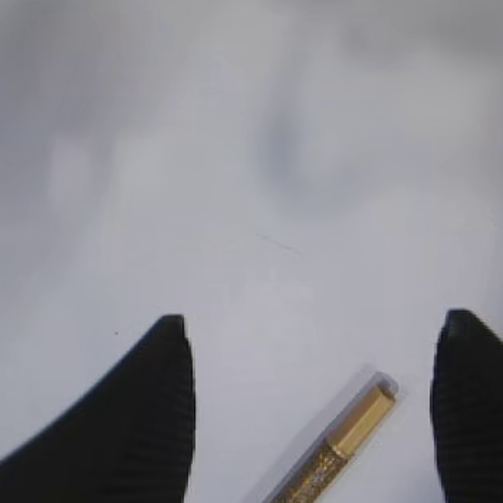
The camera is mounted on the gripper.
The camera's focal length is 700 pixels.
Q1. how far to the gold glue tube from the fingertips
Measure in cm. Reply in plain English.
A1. Distance from the fingertips to the gold glue tube: 20.8 centimeters.

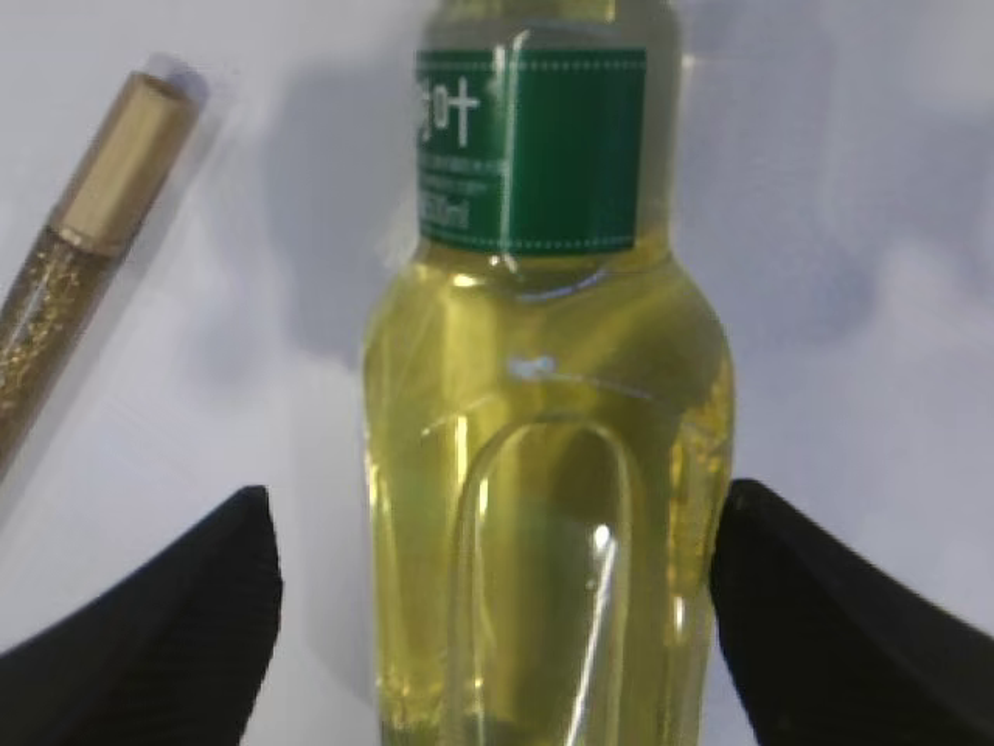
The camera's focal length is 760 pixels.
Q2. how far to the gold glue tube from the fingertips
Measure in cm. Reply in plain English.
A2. Distance from the fingertips to the gold glue tube: 9.1 centimeters.

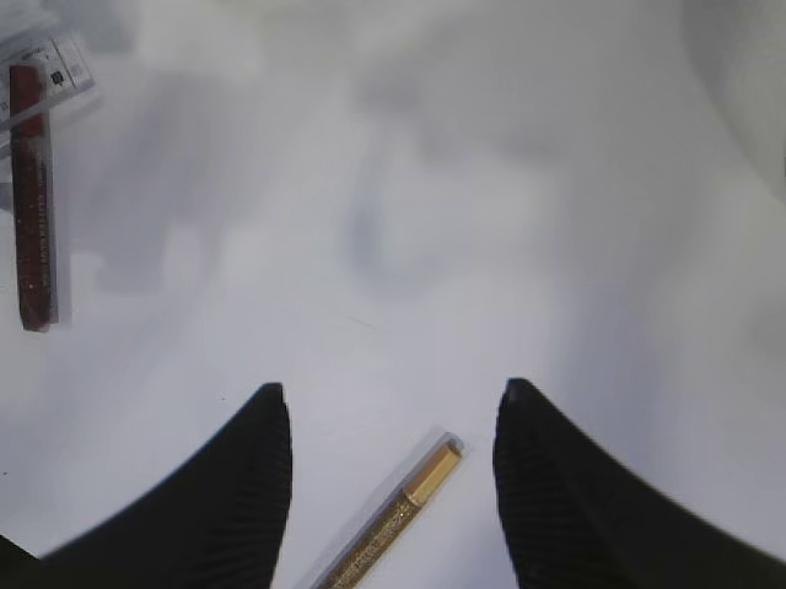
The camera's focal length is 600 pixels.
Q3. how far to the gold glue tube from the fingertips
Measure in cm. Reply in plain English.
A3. Distance from the fingertips to the gold glue tube: 22.3 centimeters.

